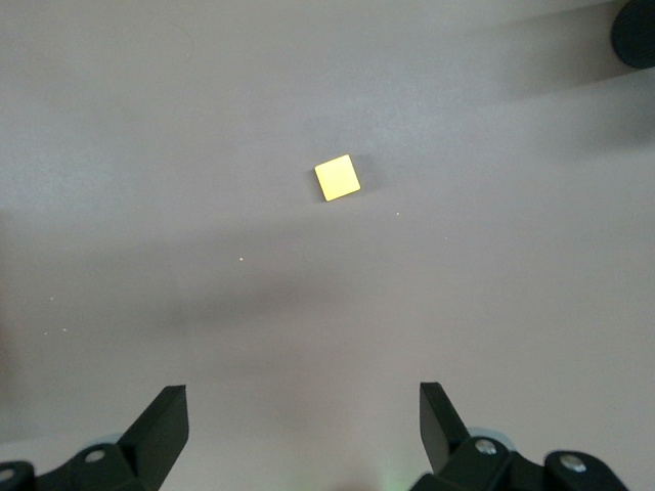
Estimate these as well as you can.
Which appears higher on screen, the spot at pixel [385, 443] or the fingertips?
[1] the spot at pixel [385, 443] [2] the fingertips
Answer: 2
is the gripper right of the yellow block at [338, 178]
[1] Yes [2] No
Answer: 2
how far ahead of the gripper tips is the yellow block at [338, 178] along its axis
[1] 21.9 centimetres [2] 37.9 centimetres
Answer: 2
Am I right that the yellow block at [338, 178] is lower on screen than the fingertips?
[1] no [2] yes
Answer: 1
